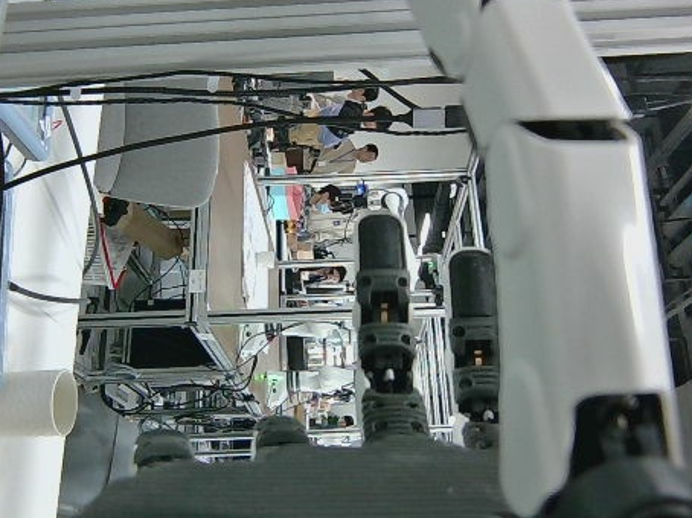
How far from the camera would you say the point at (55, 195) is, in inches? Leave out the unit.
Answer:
42.9
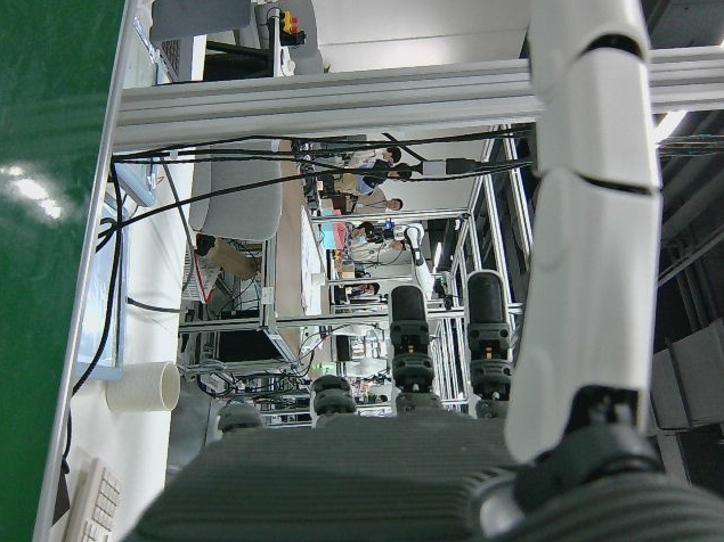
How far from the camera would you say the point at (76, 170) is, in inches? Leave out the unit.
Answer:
12.5
